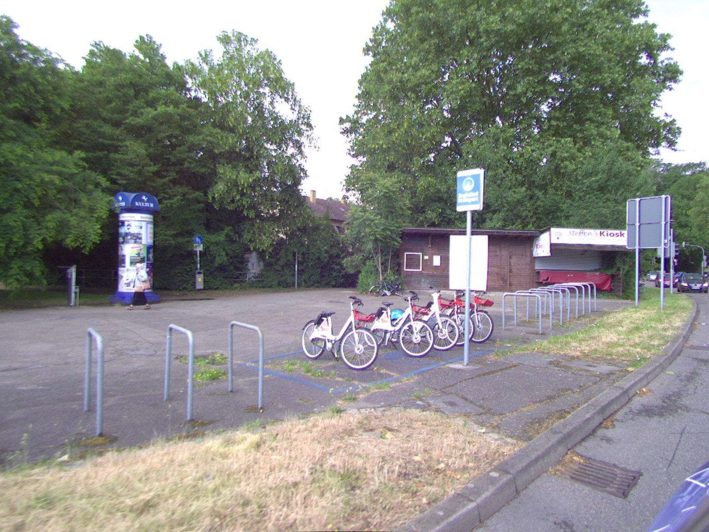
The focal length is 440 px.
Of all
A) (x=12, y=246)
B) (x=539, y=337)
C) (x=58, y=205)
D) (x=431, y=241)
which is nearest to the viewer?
(x=539, y=337)

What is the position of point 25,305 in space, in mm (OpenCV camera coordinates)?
(-11492, 1306, 15151)

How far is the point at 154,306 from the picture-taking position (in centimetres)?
1597

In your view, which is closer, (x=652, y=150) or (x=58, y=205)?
(x=58, y=205)

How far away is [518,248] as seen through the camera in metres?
20.2

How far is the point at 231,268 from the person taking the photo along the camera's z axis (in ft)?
77.7

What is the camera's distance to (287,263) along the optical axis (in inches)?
1055

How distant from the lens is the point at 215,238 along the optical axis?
72.6 feet

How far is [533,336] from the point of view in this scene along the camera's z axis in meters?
9.57

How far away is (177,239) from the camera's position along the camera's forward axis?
66.2ft

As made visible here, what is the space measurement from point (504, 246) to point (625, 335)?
1098cm

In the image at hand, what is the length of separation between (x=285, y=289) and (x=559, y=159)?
1628cm

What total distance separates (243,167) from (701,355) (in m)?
18.6

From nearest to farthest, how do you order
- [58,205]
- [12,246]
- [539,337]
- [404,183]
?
[539,337] < [12,246] < [58,205] < [404,183]

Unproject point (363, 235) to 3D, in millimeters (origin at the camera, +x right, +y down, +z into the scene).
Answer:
(444, -1489, 22101)

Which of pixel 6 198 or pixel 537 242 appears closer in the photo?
pixel 6 198

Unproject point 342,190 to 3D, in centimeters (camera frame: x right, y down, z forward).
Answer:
(-79, -455, 2754)

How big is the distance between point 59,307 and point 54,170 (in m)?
4.83

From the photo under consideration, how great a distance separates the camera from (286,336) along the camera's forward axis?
388 inches

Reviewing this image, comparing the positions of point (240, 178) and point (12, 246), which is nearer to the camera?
point (12, 246)

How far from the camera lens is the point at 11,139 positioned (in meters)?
15.7

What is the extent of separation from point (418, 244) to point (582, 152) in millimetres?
10202

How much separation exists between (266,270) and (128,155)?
395 inches
